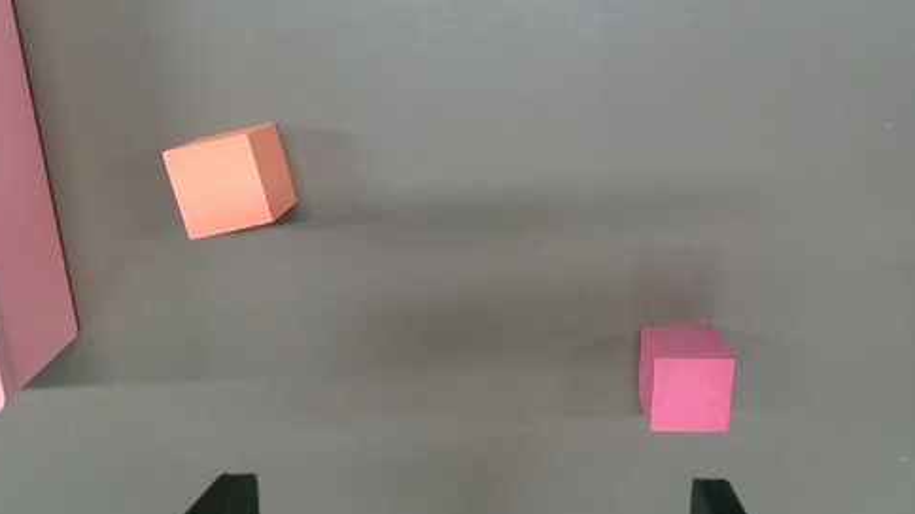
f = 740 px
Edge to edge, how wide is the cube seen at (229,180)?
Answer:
It's about 3.0 inches across.
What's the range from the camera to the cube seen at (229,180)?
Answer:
Maybe 19.1 inches.
